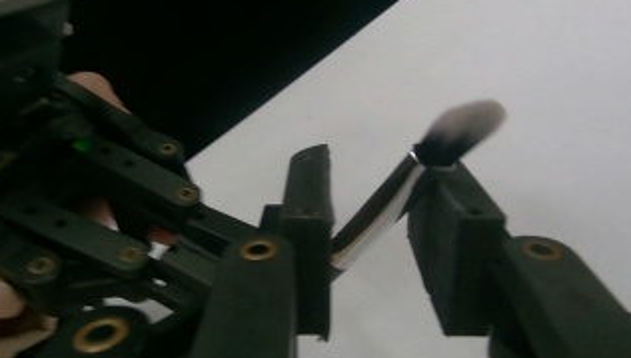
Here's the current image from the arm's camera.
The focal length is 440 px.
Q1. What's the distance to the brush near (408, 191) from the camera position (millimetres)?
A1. ~90 mm.

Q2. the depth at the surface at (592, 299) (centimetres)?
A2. ~5.9 cm.

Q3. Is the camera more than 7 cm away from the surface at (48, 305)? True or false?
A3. True.

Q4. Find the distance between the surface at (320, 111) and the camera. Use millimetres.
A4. ~409 mm.

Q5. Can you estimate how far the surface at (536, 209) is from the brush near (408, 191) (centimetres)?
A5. ~15.6 cm.

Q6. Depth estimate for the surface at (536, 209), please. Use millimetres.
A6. ~215 mm.

